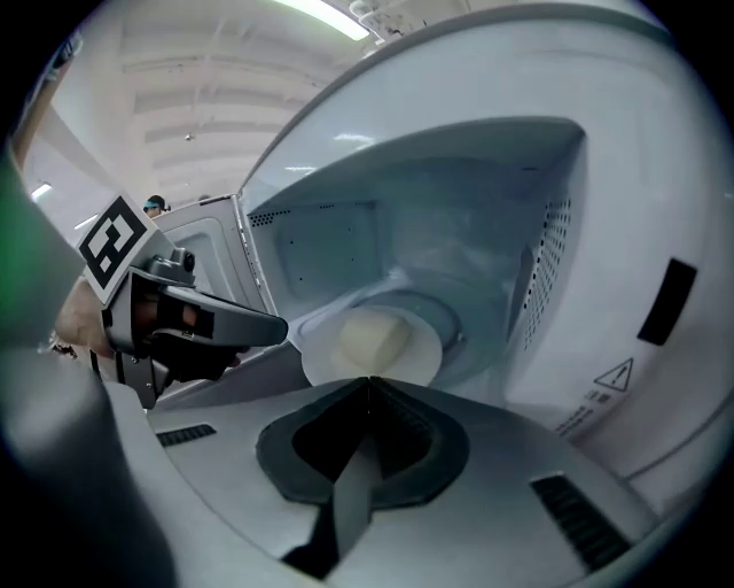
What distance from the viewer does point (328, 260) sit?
313 mm

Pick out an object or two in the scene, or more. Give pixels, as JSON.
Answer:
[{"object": "plate", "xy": [421, 351]}]

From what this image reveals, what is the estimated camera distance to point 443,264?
1.050 feet

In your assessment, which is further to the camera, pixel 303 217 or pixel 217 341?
pixel 303 217

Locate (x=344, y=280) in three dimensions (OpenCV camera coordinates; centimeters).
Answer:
(-5.0, -2.3, 34.3)

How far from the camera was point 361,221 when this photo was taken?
13.61 inches

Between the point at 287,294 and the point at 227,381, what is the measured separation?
17.2 centimetres

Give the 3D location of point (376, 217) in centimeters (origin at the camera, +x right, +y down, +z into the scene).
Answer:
(1.6, -16.3, 36.2)

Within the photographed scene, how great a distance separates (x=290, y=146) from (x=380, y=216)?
0.990 feet

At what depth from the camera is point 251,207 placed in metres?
0.16

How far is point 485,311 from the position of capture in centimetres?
23.0

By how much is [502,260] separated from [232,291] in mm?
407

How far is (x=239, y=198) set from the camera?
0.18 meters

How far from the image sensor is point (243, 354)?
0.785 ft

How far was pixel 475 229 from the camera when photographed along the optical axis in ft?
0.82

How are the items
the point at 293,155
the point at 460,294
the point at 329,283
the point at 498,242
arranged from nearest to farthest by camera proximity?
the point at 293,155
the point at 498,242
the point at 460,294
the point at 329,283

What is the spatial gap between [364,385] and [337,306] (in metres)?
0.22

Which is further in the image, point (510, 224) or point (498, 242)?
point (498, 242)
